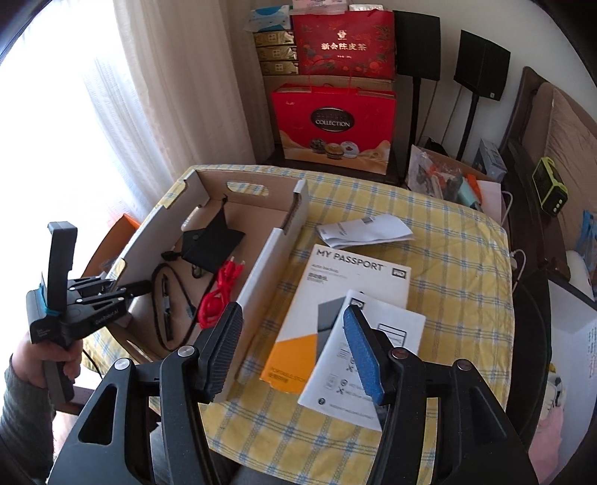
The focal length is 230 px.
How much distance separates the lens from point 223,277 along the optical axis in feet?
0.779

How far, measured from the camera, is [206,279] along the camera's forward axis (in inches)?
10.46

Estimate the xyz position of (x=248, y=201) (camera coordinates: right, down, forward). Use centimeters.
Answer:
(-6.5, -6.8, 32.8)

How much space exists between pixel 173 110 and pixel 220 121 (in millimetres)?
135

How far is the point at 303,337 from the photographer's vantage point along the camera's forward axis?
178 millimetres

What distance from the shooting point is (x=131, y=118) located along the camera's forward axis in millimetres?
323

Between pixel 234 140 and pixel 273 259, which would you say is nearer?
pixel 273 259

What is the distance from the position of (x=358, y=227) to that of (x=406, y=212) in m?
0.090

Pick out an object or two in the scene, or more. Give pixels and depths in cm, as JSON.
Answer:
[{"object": "white leaflet", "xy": [335, 372], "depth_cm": 15.3}]

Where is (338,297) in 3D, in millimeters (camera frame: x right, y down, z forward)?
(40, 44, 195)

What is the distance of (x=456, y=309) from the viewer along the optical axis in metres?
0.207

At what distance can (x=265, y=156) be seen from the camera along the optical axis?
0.750 m

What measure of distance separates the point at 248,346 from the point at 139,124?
1.516ft

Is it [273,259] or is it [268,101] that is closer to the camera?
[273,259]

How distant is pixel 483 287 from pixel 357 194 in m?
0.224

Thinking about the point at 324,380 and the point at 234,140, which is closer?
the point at 324,380

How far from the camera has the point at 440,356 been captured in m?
0.182

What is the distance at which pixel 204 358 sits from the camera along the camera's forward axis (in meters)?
0.071
